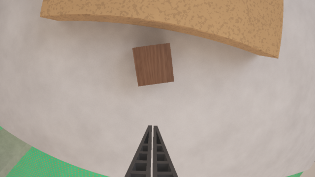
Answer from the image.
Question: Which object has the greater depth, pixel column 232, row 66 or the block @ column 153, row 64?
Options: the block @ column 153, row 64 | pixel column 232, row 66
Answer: pixel column 232, row 66

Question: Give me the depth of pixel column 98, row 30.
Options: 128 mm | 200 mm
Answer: 128 mm

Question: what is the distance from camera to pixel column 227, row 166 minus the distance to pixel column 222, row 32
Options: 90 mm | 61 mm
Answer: 90 mm

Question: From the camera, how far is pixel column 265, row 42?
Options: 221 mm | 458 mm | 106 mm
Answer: 106 mm

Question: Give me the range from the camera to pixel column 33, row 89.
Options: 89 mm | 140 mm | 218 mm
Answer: 140 mm

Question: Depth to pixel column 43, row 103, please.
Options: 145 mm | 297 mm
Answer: 145 mm

